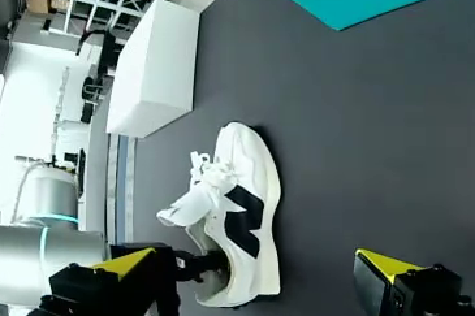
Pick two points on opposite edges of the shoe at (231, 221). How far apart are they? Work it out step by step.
True span: about 24.6 cm
Edges: (198, 153), (268, 295)
Span in pixels = sqrt((268 - 198)^2 + (295 - 153)^2) = 158 px
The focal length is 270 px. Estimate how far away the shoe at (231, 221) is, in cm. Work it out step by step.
Depth = focal length * true span / span in pixels = 270 * 24.6 / 158 = 42.0 cm
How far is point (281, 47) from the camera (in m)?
0.442
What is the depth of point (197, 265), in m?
0.323
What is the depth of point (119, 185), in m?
1.218
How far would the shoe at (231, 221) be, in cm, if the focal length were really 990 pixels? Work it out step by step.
Depth = focal length * true span / span in pixels = 990 * 24.6 / 158 = 154.1 cm
